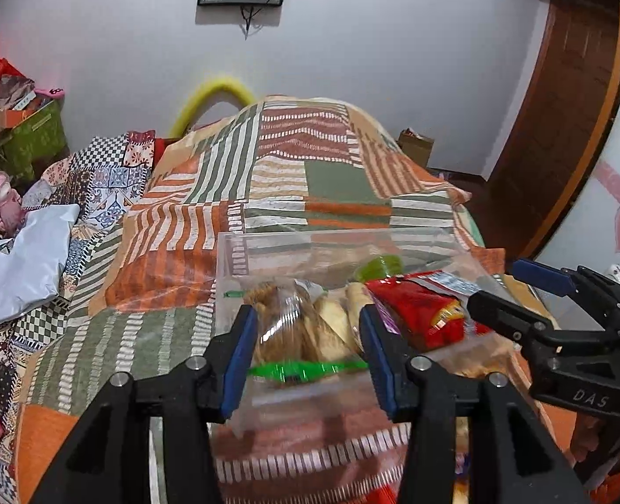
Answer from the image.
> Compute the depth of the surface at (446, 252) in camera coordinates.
352 millimetres
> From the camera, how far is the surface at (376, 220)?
350 millimetres
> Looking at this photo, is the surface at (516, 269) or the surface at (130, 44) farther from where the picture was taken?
the surface at (130, 44)
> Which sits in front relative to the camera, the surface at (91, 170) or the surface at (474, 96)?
the surface at (91, 170)
